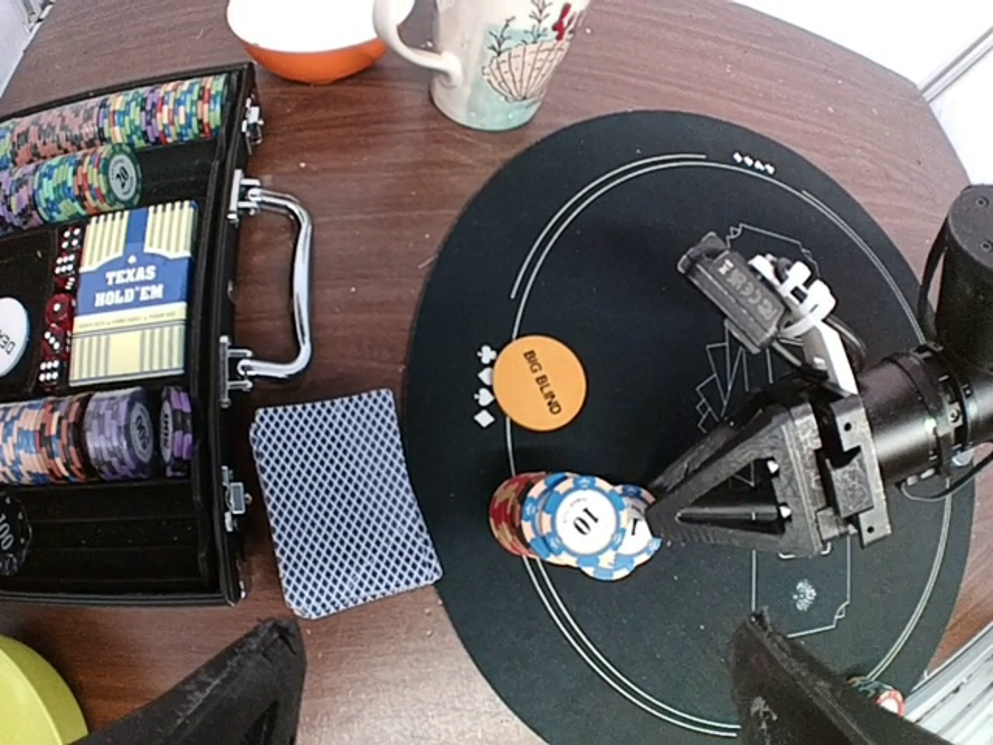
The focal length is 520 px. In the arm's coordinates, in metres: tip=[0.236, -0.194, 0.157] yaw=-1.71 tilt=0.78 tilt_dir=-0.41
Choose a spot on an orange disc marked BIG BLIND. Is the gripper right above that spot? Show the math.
Orange disc marked BIG BLIND: at (531, 384)
Going straight down, the gripper lands at: (442, 594)
Offset right in the image ≈ 0.041 m
Offset up in the image ≈ 0.102 m
Image right, in the arm's axes = (cos(yaw), sin(yaw)) = (cos(-1.71), sin(-1.71)) = (-0.139, -0.990)
Image up, in the arm's axes = (-sin(yaw), cos(yaw)) = (0.990, -0.139)
Move = offset right × image right + offset up × image up = 0.041 × (-0.139, -0.990) + 0.102 × (0.990, -0.139) = (0.095, -0.055) m
Goal = tip + move = (0.236, -0.194) + (0.095, -0.055) = (0.331, -0.249) m
Distance to move = √(0.095² + (-0.055)²) = 0.110 m
Lined up (within 0.02 m)? 0.110 ≥ 0.02, so no
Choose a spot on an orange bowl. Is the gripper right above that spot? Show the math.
Orange bowl: at (303, 38)
Going straight down, the gripper lands at: (442, 594)
Offset right in the image ≈ -0.102 m
Offset up in the image ≈ 0.284 m
Image right, in the arm's axes = (cos(yaw), sin(yaw)) = (cos(-1.71), sin(-1.71)) = (-0.139, -0.990)
Image up, in the arm's axes = (-sin(yaw), cos(yaw)) = (0.990, -0.139)
Move = offset right × image right + offset up × image up = -0.102 × (-0.139, -0.990) + 0.284 × (0.990, -0.139) = (0.295, 0.062) m
Goal = tip + move = (0.236, -0.194) + (0.295, 0.062) = (0.531, -0.132) m
Distance to move = √(0.295² + 0.062²) = 0.301 m
Lined up (within 0.02 m)? 0.301 ≥ 0.02, so no
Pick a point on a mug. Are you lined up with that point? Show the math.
Mug: at (505, 53)
Going straight down, the gripper lands at: (442, 594)
Offset right in the image ≈ 0.013 m
Offset up in the image ≈ 0.262 m
Image right, in the arm's axes = (cos(yaw), sin(yaw)) = (cos(-1.71), sin(-1.71)) = (-0.139, -0.990)
Image up, in the arm's axes = (-sin(yaw), cos(yaw)) = (0.990, -0.139)
Move = offset right × image right + offset up × image up = 0.013 × (-0.139, -0.990) + 0.262 × (0.990, -0.139) = (0.258, -0.049) m
Goal = tip + move = (0.236, -0.194) + (0.258, -0.049) = (0.494, -0.243) m
Distance to move = √(0.258² + (-0.049)²) = 0.263 m
Lined up (within 0.02 m)? 0.263 ≥ 0.02, so no
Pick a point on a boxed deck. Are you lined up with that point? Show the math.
Boxed deck: at (132, 297)
Going straight down, the gripper lands at: (442, 594)
Offset right in the image ≈ -0.160 m
Offset up in the image ≈ 0.125 m
Image right, in the arm's axes = (cos(yaw), sin(yaw)) = (cos(-1.71), sin(-1.71)) = (-0.139, -0.990)
Image up, in the arm's axes = (-sin(yaw), cos(yaw)) = (0.990, -0.139)
Move = offset right × image right + offset up × image up = -0.160 × (-0.139, -0.990) + 0.125 × (0.990, -0.139) = (0.146, 0.141) m
Goal = tip + move = (0.236, -0.194) + (0.146, 0.141) = (0.382, -0.053) m
Distance to move = √(0.146² + 0.141²) = 0.203 m
Lined up (within 0.02 m)? 0.203 ≥ 0.02, so no
